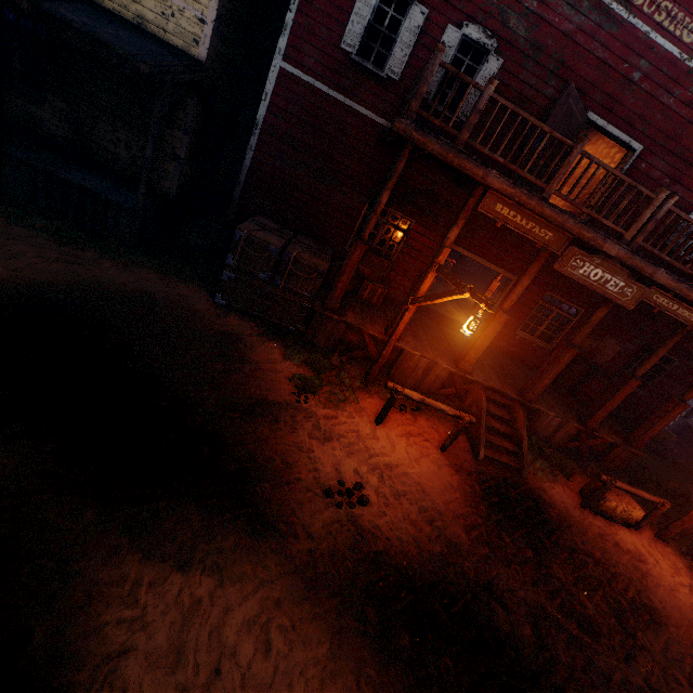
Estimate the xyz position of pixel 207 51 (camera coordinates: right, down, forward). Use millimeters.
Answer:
(-3172, -6726, 7898)

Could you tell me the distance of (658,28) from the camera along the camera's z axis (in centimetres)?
766

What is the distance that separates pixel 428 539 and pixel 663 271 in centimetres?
687

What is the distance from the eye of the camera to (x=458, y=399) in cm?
888

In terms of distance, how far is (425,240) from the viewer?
9.84 meters

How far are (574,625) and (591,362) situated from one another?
8.93m

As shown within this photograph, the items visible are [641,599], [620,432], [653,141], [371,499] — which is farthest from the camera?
[620,432]

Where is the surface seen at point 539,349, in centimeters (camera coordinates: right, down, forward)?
(632, 9, 1134)

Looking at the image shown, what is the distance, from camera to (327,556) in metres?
4.16

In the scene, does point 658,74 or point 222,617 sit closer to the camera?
point 222,617

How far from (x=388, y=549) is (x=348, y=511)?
2.29 feet

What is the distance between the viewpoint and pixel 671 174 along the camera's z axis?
8.94 m

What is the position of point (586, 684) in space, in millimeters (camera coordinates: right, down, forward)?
(2958, 4173, 4273)

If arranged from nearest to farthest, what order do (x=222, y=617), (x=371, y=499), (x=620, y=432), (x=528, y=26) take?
(x=222, y=617) < (x=371, y=499) < (x=528, y=26) < (x=620, y=432)

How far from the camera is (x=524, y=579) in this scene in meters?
5.23

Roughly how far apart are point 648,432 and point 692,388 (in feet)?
4.98

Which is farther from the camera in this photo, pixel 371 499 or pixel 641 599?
pixel 641 599

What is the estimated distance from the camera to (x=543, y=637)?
180 inches

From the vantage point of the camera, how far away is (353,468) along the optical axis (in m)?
5.55

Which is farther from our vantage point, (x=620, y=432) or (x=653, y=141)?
(x=620, y=432)

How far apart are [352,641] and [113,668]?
2.12m

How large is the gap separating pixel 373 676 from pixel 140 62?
31.4 feet

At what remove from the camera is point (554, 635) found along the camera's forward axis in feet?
15.3
